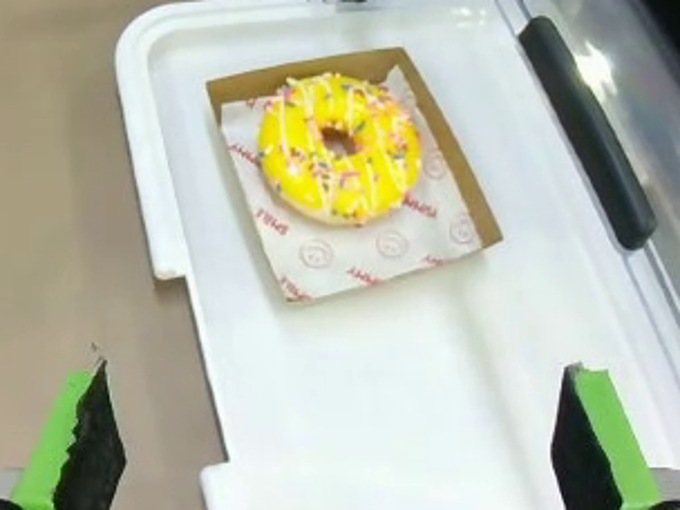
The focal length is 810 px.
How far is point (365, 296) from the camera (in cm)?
43.3
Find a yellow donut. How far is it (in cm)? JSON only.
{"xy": [354, 184], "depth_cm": 44.0}
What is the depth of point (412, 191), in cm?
46.2
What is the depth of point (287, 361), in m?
0.404
